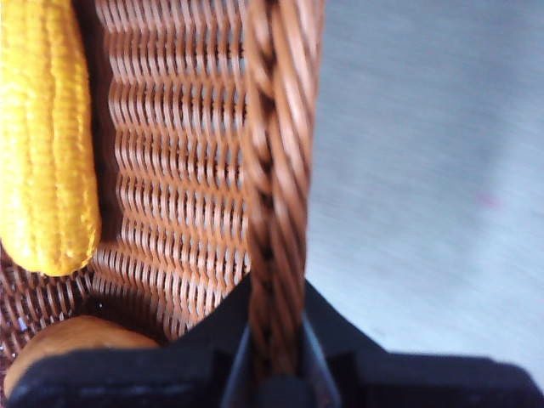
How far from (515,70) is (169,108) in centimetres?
23.6

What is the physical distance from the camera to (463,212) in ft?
0.94

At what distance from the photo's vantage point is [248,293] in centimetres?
10.8

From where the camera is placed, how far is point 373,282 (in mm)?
313

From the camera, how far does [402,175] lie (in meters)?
0.30

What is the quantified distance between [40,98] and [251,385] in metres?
0.17

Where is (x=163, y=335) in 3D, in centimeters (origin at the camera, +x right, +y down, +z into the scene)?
(-6.0, 6.9, 20.1)

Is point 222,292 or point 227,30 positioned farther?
point 222,292

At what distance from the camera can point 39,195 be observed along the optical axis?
186 millimetres

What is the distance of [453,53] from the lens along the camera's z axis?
0.28 metres

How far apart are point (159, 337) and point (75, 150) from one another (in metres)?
0.10

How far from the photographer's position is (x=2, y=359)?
219mm

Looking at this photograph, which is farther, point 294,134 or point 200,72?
point 200,72

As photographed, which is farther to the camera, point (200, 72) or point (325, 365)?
point (200, 72)

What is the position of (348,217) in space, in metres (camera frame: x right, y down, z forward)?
(0.057, 0.012, 0.312)

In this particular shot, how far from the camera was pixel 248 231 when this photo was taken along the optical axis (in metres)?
0.09

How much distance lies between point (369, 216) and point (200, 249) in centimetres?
16.4
